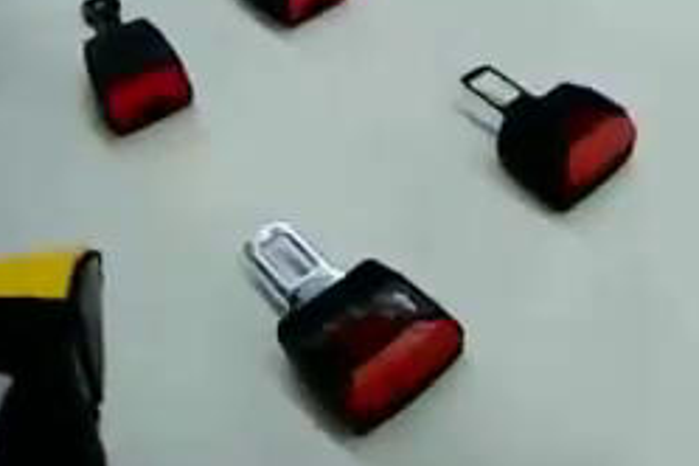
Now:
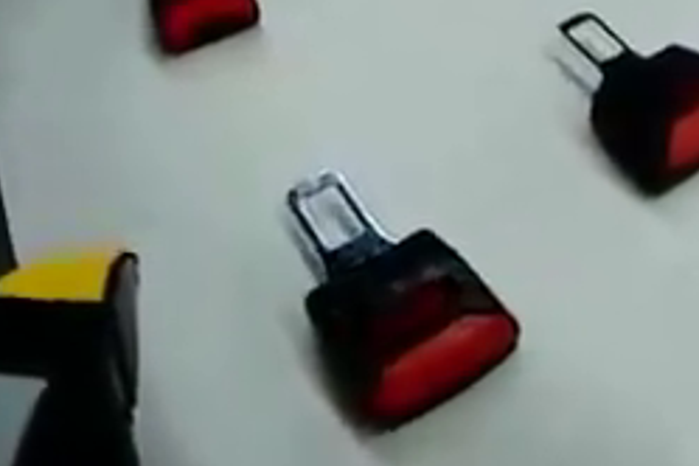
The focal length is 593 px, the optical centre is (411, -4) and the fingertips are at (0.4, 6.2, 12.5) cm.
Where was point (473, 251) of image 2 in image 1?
[412, 273]
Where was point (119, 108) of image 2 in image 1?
[76, 186]
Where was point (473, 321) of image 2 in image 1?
[423, 327]
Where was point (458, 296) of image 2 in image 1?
[408, 309]
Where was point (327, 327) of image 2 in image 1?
[296, 351]
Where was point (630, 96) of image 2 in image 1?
[529, 131]
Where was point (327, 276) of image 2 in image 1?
[289, 310]
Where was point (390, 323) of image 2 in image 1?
[351, 339]
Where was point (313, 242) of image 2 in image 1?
[272, 284]
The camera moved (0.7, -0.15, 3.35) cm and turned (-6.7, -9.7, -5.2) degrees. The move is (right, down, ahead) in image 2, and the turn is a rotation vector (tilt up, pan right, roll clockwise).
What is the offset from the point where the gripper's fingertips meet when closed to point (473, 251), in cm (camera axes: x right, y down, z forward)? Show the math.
Match in image 1: (412, 273)
Lens distortion: too large to triangulate
Estimated depth ≈ 18.3 cm
Right of the camera ≈ 2.0 cm
Down from the camera ≈ 8.4 cm
Offset = (right, down, depth) − fingertips = (2.0, 8.4, 18.3) − (0.4, 6.2, 12.5) = (1.6, 2.2, 5.8) cm
Would closing now pinch that exact spot? no
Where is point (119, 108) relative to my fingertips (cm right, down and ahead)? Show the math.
Match in image 1: (76, 186)
Lens distortion: too large to triangulate
Estimated depth ≈ 24.1 cm
Right of the camera ≈ -13.2 cm
Down from the camera ≈ 5.0 cm
Offset = (right, down, depth) − fingertips = (-13.2, 5.0, 24.1) − (0.4, 6.2, 12.5) = (-13.6, -1.2, 11.6) cm
Would closing now pinch that exact spot? no
